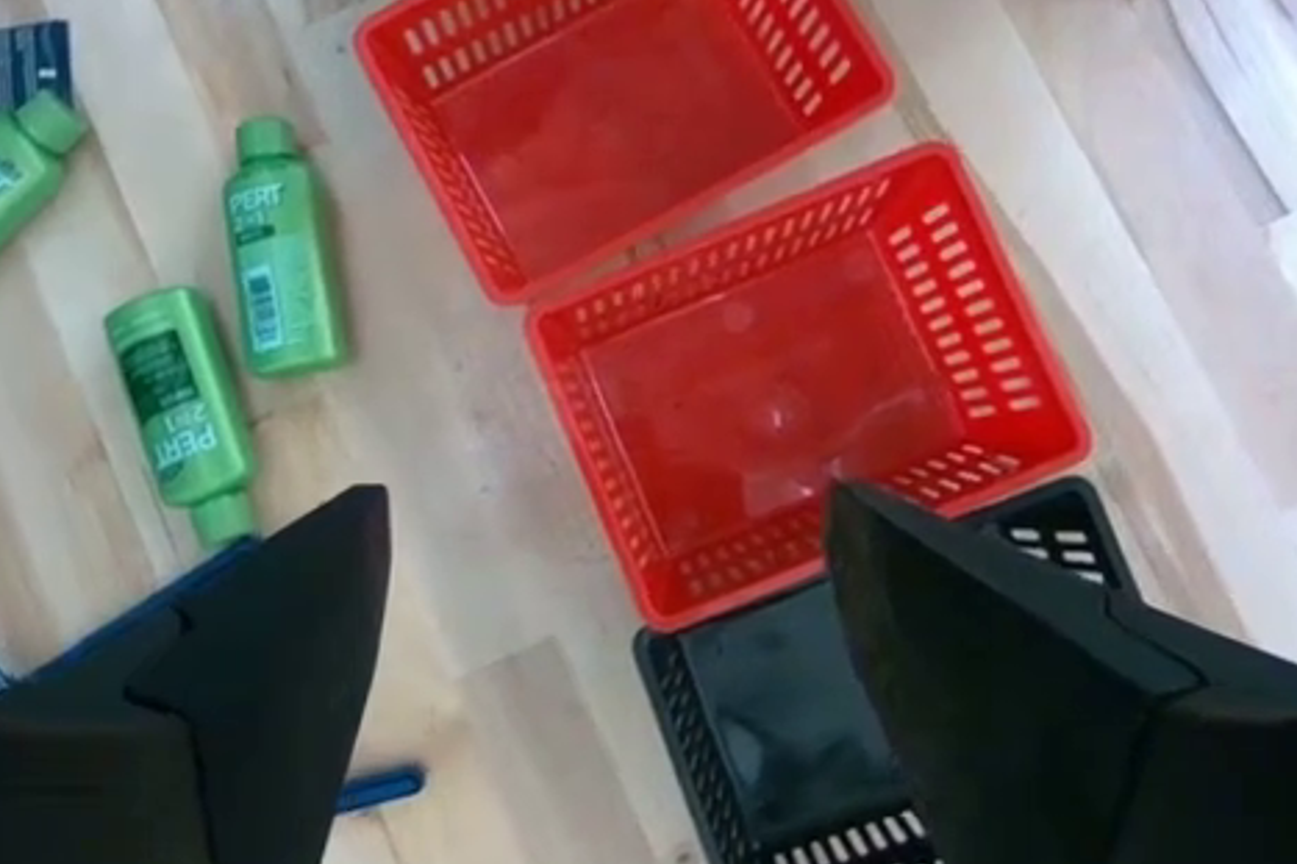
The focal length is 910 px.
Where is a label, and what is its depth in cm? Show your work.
Pixel: (173, 415)
Edges: (144, 339), (188, 459)
Size in pixels = sqrt((188 - 144)**2 + (459 - 339)**2) = 128 px
Real size ~ 4.8 cm
Distance from the camera = focal length * real size / size in pixels = 910 * 4.8 / 128 = 34.1 cm
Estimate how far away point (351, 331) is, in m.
0.359
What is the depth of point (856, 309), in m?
0.344
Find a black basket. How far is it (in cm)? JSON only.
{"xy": [798, 795], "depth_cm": 32.9}
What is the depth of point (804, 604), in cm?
33.5
